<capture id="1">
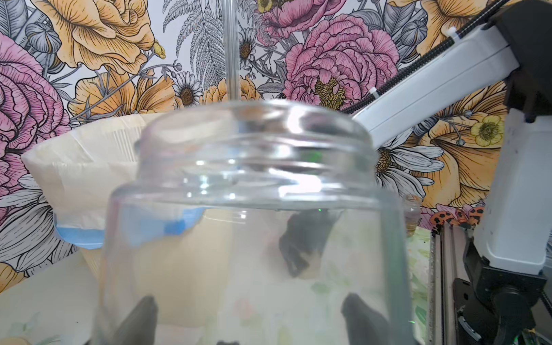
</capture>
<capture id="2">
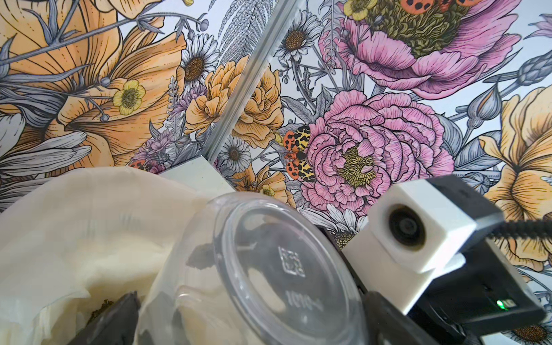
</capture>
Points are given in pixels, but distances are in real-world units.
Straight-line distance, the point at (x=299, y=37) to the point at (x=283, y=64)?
68 millimeters.
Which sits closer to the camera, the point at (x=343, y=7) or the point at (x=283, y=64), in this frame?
The point at (x=343, y=7).
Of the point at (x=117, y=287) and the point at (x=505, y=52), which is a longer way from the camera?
The point at (x=505, y=52).
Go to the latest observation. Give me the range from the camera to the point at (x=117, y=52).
309 millimeters.
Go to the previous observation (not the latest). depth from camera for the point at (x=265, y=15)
747 millimeters.
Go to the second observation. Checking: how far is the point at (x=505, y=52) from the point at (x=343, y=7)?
304 millimeters.
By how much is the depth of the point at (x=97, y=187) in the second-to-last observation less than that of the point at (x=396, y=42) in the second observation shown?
283 millimeters.
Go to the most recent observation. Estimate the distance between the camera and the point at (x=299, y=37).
583 millimeters.
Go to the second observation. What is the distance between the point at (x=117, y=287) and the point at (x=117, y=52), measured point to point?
331 millimeters.
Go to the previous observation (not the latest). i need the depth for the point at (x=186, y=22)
672 millimeters.
